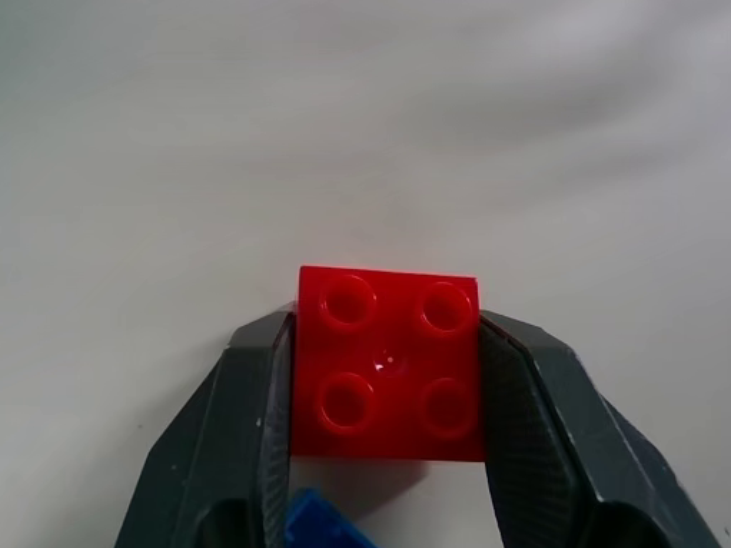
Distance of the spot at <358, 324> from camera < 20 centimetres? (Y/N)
Y
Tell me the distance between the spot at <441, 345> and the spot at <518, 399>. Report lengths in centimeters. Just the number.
2.1
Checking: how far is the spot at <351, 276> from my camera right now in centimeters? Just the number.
9.7
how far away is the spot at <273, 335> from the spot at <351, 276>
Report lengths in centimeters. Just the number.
1.8
